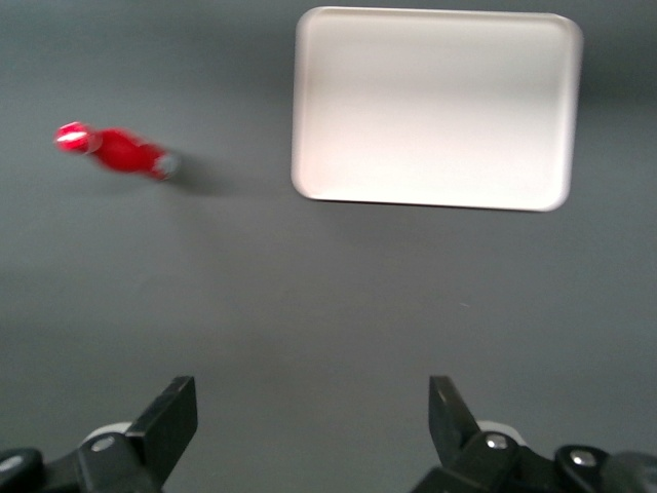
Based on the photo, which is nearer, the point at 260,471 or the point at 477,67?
the point at 477,67

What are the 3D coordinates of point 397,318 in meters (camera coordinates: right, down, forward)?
(0.095, 0.105, 0.581)

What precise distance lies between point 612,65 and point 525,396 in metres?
0.492

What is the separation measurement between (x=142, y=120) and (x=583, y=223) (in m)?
0.655

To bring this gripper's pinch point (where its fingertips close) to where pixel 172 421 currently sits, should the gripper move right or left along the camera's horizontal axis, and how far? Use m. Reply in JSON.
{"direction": "left", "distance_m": 0.041}

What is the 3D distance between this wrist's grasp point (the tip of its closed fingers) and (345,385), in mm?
461

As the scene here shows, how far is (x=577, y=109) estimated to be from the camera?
0.555 meters

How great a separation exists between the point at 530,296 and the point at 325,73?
0.436m

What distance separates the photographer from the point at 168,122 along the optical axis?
0.569 m

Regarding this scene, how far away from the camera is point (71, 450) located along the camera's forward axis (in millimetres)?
607

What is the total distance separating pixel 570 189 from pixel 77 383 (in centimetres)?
78.8

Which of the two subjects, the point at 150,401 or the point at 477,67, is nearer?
the point at 477,67

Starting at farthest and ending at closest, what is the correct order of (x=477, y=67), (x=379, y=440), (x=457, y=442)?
(x=379, y=440)
(x=477, y=67)
(x=457, y=442)

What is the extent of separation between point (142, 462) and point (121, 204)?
0.553 meters

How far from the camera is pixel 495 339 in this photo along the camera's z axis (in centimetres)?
57.9

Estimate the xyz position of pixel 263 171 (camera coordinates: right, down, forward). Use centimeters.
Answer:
(-10.1, -11.0, 57.1)

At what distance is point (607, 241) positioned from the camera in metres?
0.566

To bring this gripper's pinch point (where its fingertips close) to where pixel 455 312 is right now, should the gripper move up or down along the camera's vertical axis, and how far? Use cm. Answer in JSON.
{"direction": "down", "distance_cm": 4.3}

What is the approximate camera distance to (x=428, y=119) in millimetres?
561

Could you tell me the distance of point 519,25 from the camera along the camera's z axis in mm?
549

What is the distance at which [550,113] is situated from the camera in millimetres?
556

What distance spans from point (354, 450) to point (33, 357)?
509mm

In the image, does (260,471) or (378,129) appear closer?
(378,129)

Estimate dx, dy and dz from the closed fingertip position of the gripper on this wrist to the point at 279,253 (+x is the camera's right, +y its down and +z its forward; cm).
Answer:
(-6.8, -4.4, 42.4)

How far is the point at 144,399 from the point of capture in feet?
1.962

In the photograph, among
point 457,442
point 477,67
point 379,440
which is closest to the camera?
point 457,442

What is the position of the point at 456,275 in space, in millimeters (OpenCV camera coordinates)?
(179, 42, 575)
